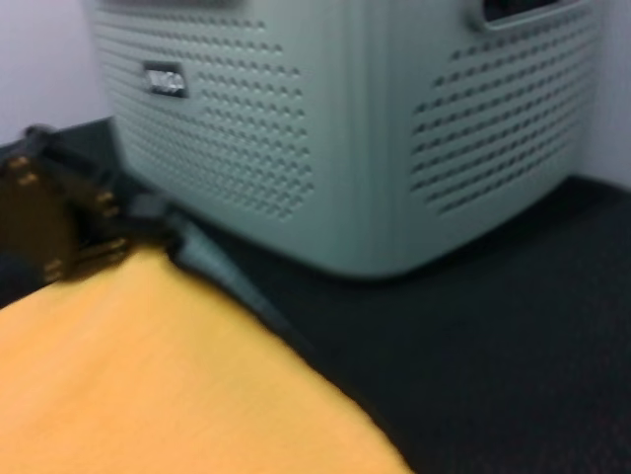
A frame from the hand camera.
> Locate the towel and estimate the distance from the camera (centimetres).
x=149, y=386, 27 centimetres
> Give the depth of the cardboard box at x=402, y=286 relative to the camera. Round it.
cardboard box not visible
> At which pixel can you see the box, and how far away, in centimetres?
x=325, y=129, 30 centimetres
